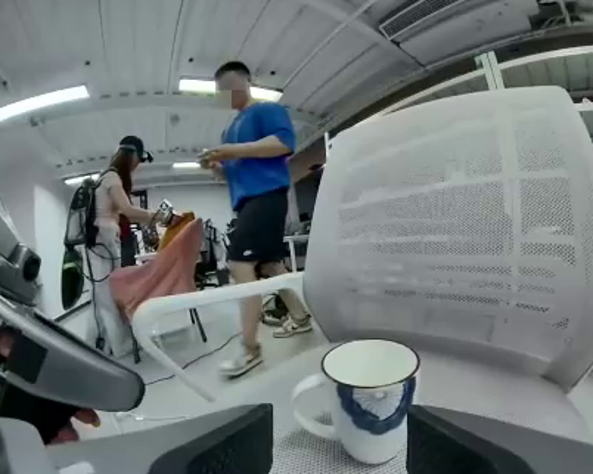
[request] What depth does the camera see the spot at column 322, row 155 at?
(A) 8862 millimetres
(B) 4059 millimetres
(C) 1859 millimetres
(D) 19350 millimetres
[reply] B
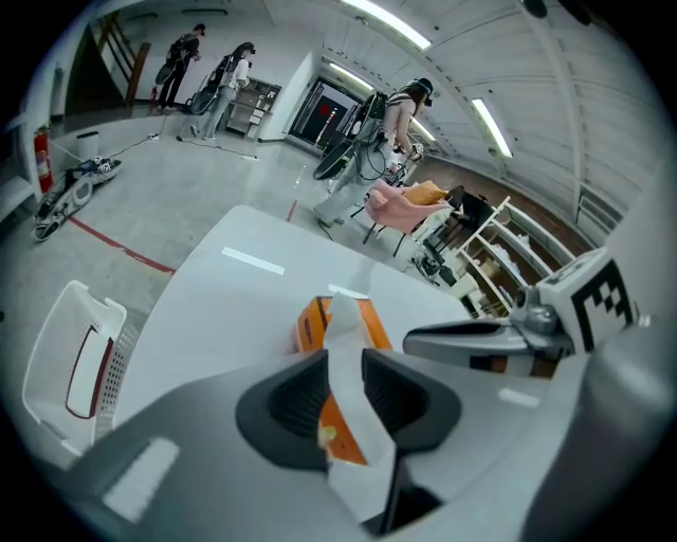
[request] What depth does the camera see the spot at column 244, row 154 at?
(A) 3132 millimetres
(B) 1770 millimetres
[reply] B
